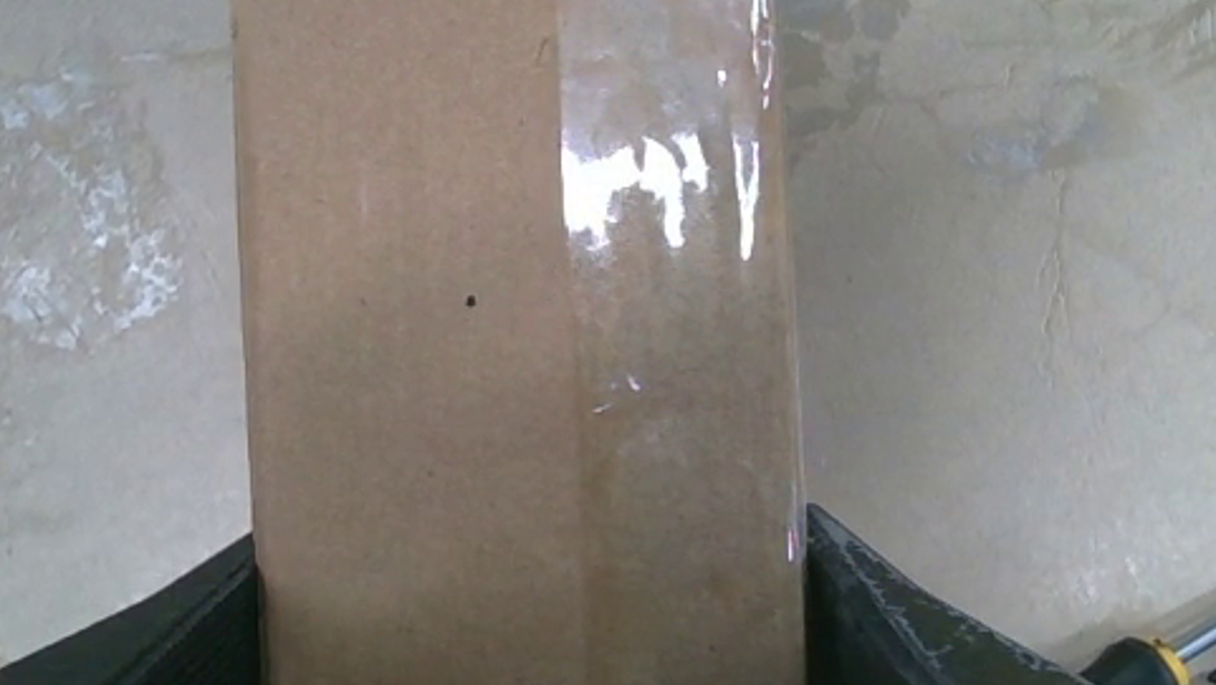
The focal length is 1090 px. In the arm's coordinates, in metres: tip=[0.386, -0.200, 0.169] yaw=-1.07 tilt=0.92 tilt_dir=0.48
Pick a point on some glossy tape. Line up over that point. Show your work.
Glossy tape: at (666, 183)
Where the gripper would land: (555, 521)
Error right in the image ≈ 0.012 m
Error up in the image ≈ 0.038 m
Image right, in the arm's axes = (cos(yaw), sin(yaw)) = (cos(-1.07), sin(-1.07)) = (0.480, -0.877)
Image up, in the arm's axes = (-sin(yaw), cos(yaw)) = (0.877, 0.480)
Move = error right × image right + error up × image up = 0.012 × (0.480, -0.877) + 0.038 × (0.877, 0.480) = (0.039, 0.008) m
Goal = tip + move = (0.386, -0.200) + (0.039, 0.008) = (0.425, -0.192) m
Length of the move = √(0.039² + 0.008²) = 0.040 m
Lined up before moving (within 0.02 m)? 0.040 ≥ 0.02, so no
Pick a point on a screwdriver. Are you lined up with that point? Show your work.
Screwdriver: at (1146, 671)
Where the gripper would land: (555, 521)
Error right in the image ≈ 0.161 m
Error up in the image ≈ -0.053 m
Image right, in the arm's axes = (cos(yaw), sin(yaw)) = (cos(-1.07), sin(-1.07)) = (0.480, -0.877)
Image up, in the arm's axes = (-sin(yaw), cos(yaw)) = (0.877, 0.480)
Move = error right × image right + error up × image up = 0.161 × (0.480, -0.877) + (-0.053) × (0.877, 0.480) = (0.031, -0.167) m
Goal = tip + move = (0.386, -0.200) + (0.031, -0.167) = (0.417, -0.367) m
Length of the move = √(0.031² + (-0.167)²) = 0.170 m
Lined up (within 0.02 m)? 0.170 ≥ 0.02, so no
